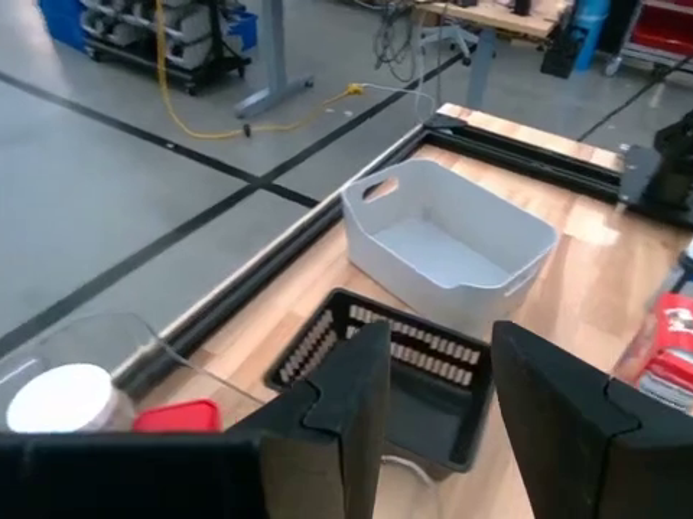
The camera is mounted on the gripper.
If the white lid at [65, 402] were shoved to the right across the picture, would it head toward the middle or the edge?

The middle.

To move the white lid toward the middle of the image, do I slide it left or right?

Right.

